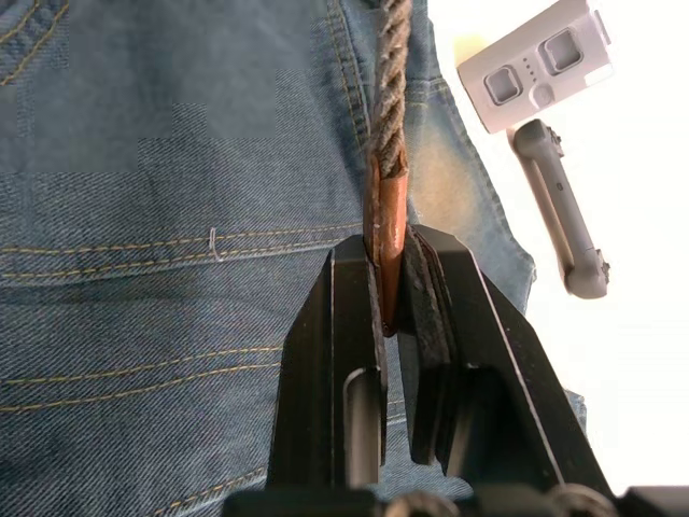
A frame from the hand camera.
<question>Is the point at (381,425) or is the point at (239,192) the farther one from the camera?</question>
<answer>point at (239,192)</answer>
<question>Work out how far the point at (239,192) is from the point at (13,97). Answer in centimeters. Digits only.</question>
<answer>7.4</answer>
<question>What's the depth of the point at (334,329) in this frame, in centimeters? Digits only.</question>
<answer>6.5</answer>
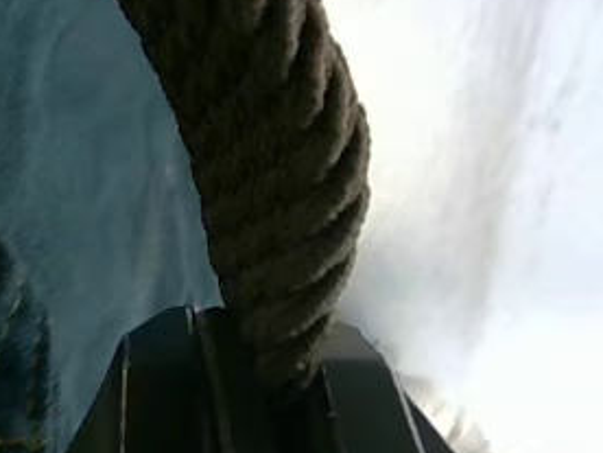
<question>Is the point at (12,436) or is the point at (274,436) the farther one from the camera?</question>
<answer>point at (12,436)</answer>
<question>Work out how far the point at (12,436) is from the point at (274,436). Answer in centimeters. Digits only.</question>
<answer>5.7</answer>
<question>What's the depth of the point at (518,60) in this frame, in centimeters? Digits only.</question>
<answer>82.3</answer>
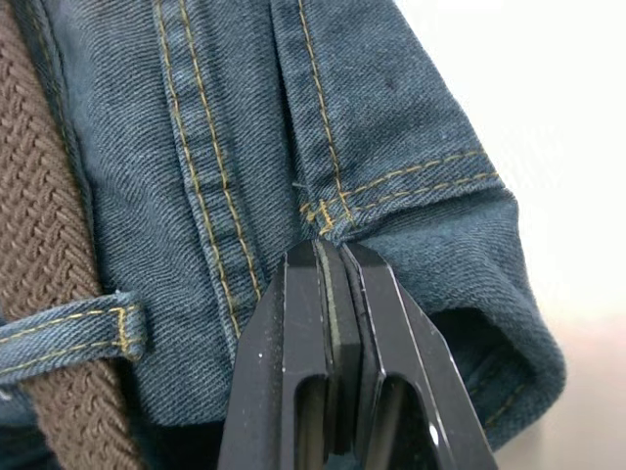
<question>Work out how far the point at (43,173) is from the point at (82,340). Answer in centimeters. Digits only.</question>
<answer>4.4</answer>
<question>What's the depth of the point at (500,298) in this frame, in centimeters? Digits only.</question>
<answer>7.6</answer>
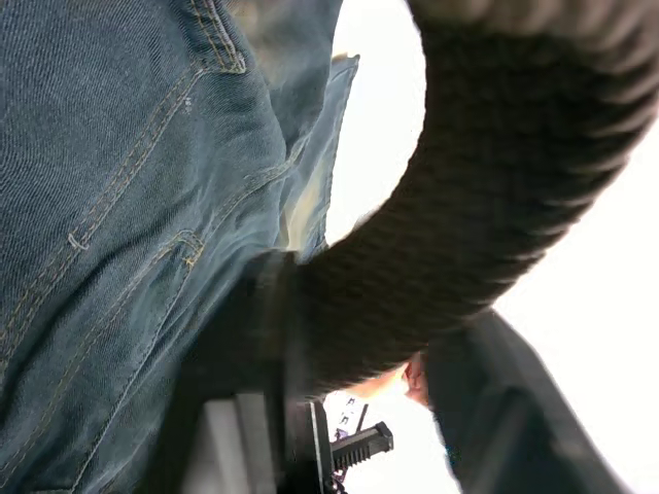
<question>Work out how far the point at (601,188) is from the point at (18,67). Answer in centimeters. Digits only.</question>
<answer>13.9</answer>
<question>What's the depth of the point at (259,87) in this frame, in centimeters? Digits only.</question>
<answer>21.0</answer>
